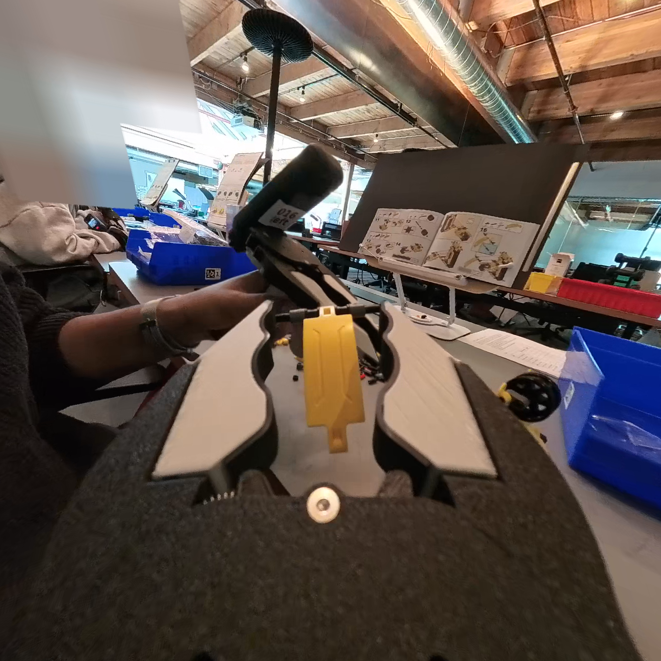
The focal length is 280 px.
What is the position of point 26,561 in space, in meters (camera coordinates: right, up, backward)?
(-0.151, -0.115, -0.138)

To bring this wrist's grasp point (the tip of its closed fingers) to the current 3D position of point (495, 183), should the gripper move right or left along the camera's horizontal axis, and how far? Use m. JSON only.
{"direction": "right", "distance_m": 0.335}

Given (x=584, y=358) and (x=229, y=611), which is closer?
(x=229, y=611)

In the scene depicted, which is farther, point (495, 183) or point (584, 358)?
point (495, 183)

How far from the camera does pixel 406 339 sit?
0.344 feet

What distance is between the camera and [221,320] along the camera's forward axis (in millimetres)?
253

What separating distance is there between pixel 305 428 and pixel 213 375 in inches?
8.24

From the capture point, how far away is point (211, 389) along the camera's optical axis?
8.2cm

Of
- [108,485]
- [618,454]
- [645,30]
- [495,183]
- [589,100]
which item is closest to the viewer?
[108,485]

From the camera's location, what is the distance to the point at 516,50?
139.86 inches

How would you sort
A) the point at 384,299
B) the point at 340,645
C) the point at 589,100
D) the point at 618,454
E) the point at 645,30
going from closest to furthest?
the point at 340,645 → the point at 618,454 → the point at 384,299 → the point at 645,30 → the point at 589,100

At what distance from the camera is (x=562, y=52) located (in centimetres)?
325.8

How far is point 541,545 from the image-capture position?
0.166ft

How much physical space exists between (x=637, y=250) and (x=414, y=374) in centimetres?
749.3

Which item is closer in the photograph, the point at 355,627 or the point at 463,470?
the point at 355,627

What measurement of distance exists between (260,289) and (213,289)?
43mm

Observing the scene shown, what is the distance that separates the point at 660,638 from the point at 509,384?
0.522ft

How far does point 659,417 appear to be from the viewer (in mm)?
424

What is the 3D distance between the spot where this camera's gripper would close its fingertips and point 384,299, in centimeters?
79.9

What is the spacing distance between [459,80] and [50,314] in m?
4.828

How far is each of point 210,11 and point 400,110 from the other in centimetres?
321.3

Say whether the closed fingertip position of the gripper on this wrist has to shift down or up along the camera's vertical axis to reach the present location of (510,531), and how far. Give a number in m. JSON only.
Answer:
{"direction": "down", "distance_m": 0.052}

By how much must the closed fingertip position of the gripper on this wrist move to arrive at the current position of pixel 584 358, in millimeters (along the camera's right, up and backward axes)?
(306, -48, -182)

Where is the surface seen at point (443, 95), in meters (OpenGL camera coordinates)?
(1.486, 3.097, -3.655)

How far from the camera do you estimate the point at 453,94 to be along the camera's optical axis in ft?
12.382

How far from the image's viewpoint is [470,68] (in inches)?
112.50

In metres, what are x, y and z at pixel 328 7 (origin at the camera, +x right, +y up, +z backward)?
(-0.019, 2.746, -2.360)
